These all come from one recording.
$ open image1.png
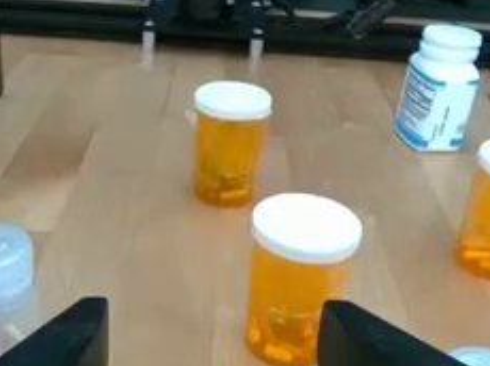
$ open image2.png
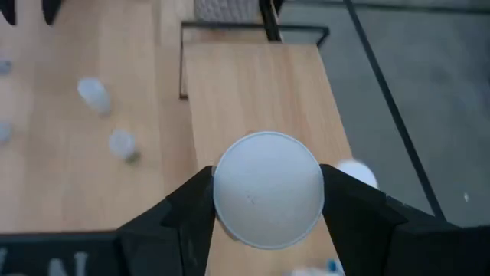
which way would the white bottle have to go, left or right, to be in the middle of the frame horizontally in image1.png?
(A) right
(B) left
B
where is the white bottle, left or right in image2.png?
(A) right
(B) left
B
